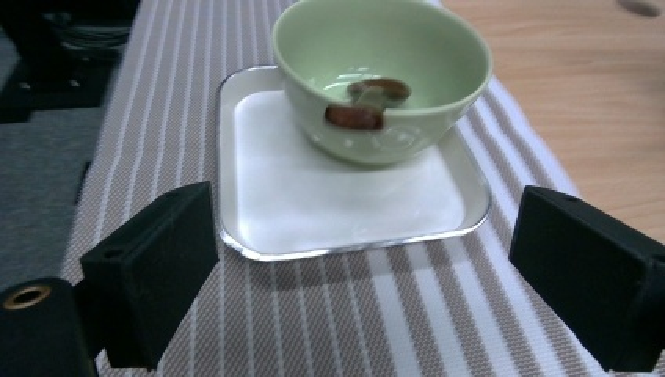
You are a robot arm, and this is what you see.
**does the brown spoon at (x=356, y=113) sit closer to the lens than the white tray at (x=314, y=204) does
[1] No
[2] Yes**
2

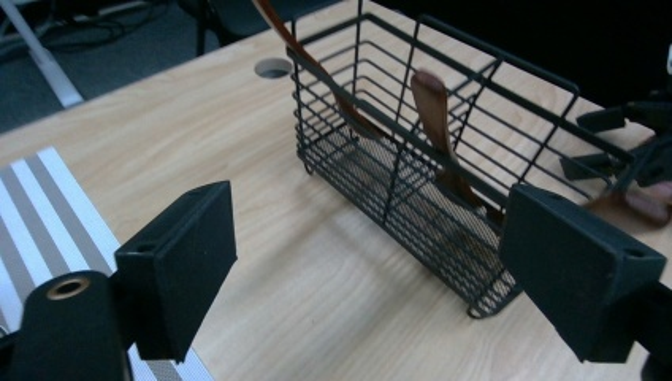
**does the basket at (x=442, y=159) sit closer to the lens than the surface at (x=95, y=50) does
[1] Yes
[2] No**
1

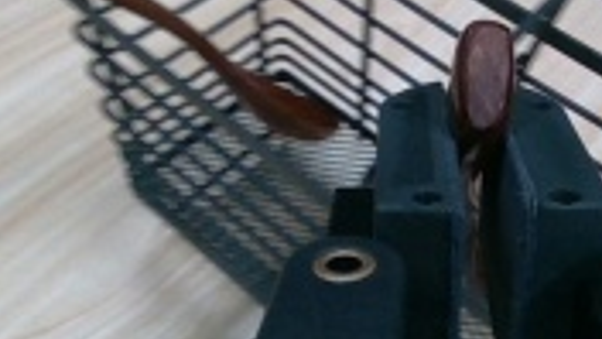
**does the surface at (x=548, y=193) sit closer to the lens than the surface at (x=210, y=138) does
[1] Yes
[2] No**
1

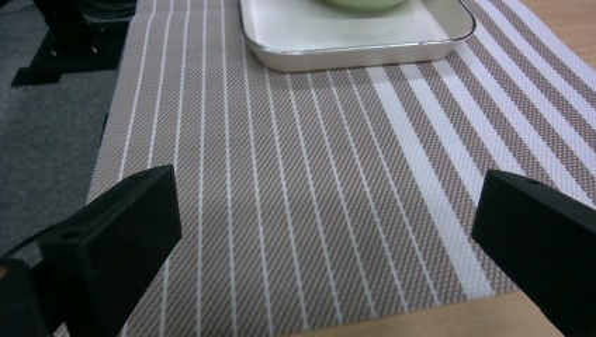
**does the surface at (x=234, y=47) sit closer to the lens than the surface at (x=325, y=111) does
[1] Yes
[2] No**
2

